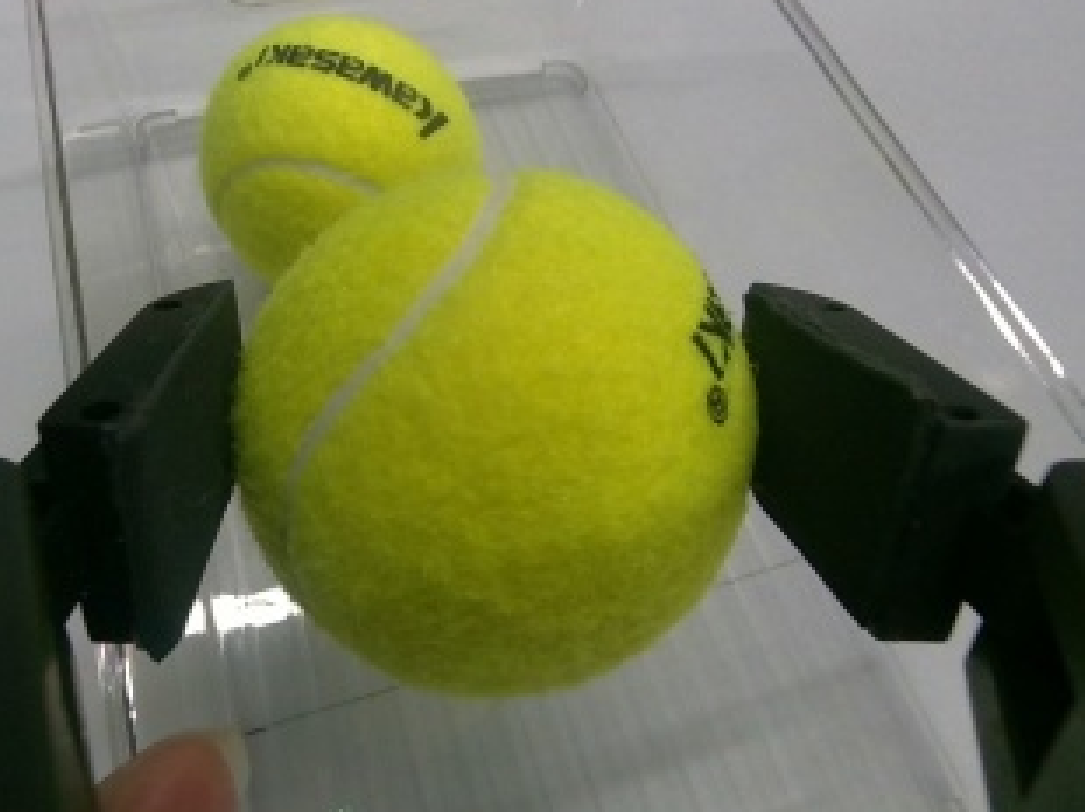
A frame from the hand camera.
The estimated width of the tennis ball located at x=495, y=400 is 6.6 cm.
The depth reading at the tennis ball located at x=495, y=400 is 8.2 cm.
